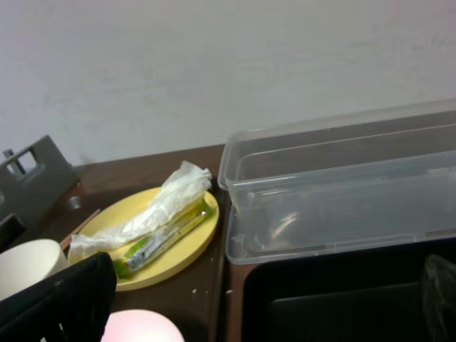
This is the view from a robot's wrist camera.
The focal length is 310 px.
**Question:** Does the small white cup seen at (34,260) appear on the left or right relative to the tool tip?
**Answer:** left

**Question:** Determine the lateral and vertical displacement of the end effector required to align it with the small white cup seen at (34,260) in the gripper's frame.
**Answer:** left 21.4 cm, then down 12.4 cm

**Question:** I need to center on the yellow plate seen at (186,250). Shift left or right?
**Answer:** left

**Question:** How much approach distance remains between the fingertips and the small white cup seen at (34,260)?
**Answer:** 15.0 cm

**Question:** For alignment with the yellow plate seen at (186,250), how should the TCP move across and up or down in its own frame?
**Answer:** left 9.2 cm, then down 16.6 cm

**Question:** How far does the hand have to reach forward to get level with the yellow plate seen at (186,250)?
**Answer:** 21.9 cm

